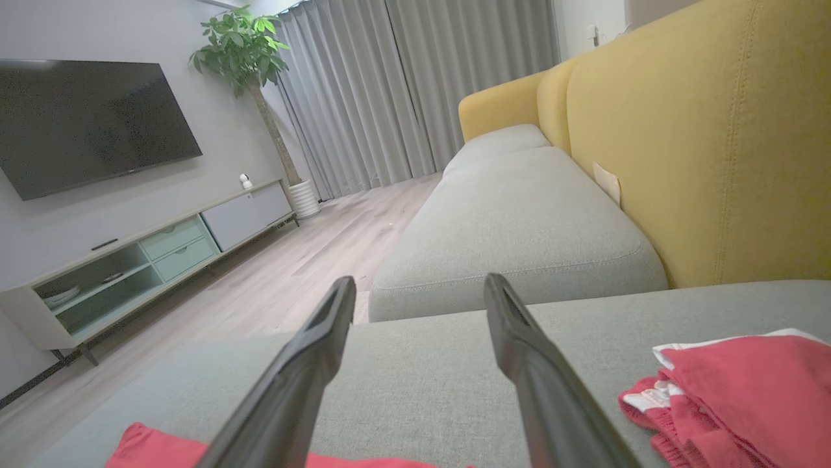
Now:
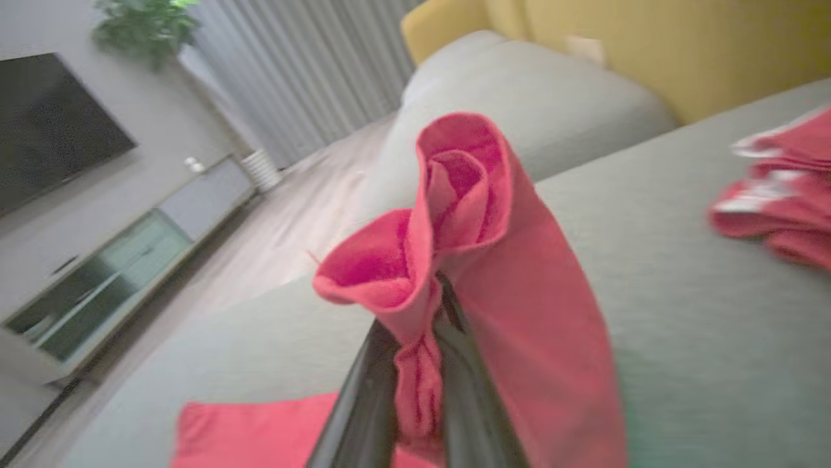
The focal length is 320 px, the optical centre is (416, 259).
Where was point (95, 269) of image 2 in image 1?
[130, 255]
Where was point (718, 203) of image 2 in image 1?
[626, 393]
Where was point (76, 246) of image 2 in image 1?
[121, 230]
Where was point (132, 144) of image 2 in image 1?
[198, 152]
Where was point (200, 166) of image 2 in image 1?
[249, 184]
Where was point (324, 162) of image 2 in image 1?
[361, 205]
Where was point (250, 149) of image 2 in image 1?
[299, 179]
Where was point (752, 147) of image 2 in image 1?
[662, 354]
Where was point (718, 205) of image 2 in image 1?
[625, 394]
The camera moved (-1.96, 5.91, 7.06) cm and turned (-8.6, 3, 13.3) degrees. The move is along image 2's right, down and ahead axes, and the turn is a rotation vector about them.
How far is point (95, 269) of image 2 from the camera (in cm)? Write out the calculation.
Same point in image 1: (130, 255)
Lens distortion: too large to triangulate
Estimated depth ≈ 167.6 cm
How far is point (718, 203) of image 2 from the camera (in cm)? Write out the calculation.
Same point in image 1: (626, 393)
Lens distortion: too large to triangulate
Estimated depth ≈ 18.2 cm
